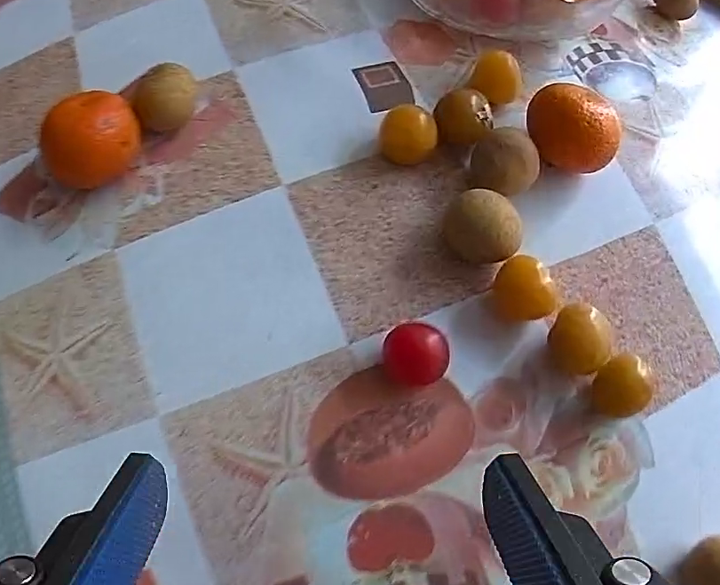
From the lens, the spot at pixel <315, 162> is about 7.9 inches away.
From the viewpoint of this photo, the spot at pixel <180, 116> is 7.6 inches away.
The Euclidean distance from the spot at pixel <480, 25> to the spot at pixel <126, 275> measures 6.8 inches.
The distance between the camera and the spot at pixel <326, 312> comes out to 7.1 inches.
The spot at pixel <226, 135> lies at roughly 8.0 inches from the camera.
